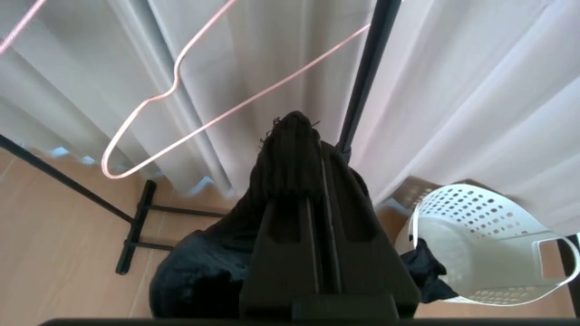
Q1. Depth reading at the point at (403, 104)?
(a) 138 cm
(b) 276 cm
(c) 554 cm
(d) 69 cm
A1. d

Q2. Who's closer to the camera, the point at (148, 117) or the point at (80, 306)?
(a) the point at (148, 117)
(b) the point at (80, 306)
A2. a

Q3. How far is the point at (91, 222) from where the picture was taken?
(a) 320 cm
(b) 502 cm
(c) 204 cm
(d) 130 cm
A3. d

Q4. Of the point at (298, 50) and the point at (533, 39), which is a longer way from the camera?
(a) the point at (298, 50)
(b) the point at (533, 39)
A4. a

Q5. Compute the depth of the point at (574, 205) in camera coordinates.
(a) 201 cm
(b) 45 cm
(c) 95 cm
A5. c

